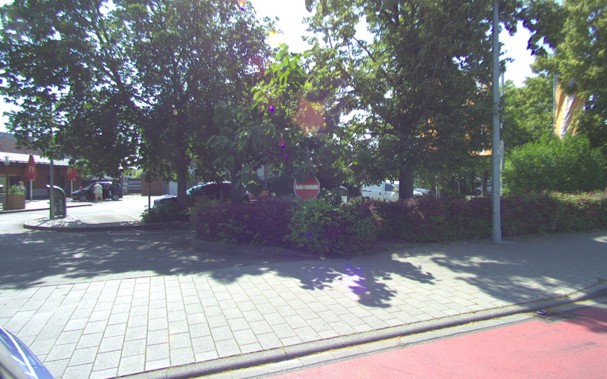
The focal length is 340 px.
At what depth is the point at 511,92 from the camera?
9889 mm

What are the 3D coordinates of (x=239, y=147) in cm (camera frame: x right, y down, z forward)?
(-146, -94, 777)

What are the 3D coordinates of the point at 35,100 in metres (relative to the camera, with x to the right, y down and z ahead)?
(-10.29, -3.30, 12.64)

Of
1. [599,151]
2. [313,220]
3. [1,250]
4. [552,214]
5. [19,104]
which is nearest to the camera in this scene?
[313,220]

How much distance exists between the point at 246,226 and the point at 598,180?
1266 centimetres

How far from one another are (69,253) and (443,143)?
931cm

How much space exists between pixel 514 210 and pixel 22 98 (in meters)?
16.1

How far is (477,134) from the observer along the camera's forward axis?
31.3ft

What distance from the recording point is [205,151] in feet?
47.1

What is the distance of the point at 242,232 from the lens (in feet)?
24.2

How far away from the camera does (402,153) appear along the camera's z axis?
9.93m

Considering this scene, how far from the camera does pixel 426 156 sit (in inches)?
365

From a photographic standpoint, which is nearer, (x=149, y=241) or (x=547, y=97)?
(x=149, y=241)

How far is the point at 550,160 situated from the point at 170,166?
15.8 m

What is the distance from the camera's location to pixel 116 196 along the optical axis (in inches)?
1205

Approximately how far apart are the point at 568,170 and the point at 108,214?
2079cm

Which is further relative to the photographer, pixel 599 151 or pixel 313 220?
pixel 599 151

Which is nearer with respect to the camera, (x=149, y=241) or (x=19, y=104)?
(x=149, y=241)

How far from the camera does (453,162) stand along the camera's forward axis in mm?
9002

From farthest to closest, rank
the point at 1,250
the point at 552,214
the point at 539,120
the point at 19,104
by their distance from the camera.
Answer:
the point at 539,120
the point at 19,104
the point at 552,214
the point at 1,250

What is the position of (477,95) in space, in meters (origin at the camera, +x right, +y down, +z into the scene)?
(4.77, -2.53, 9.51)

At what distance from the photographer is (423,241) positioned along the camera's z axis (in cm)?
754

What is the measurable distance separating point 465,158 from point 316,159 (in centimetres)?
379
